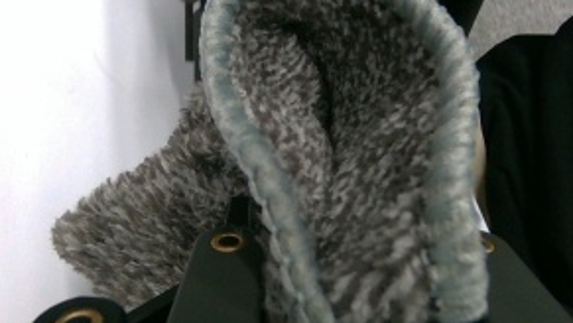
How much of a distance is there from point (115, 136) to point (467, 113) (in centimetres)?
16.6

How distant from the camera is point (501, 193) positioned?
28.6cm

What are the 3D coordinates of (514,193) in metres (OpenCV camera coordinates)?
(0.152, 0.021, 0.283)

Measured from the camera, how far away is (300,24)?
0.298ft

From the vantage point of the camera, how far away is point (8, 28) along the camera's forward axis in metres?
0.21

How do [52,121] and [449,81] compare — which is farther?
[52,121]

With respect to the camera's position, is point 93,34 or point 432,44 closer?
point 432,44

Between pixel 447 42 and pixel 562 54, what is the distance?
317mm

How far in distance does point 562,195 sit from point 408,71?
0.24m

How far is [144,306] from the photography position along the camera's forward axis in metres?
0.07

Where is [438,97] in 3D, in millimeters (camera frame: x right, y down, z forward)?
(26, -11, 74)

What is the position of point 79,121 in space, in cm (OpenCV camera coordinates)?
(-9.6, -1.9, 19.7)

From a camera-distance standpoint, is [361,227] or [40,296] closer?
[361,227]

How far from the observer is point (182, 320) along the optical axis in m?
0.06

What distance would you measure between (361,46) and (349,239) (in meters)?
0.04

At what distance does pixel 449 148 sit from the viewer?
69 millimetres

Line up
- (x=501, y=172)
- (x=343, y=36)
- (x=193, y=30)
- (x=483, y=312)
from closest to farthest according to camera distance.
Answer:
(x=483, y=312), (x=343, y=36), (x=193, y=30), (x=501, y=172)

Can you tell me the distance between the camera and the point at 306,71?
9.4cm

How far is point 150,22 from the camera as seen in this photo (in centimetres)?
22.0

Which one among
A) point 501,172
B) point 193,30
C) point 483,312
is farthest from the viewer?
point 501,172

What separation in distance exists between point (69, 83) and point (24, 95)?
0.81 inches

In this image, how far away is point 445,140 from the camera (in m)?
0.07

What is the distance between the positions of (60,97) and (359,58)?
0.546 feet
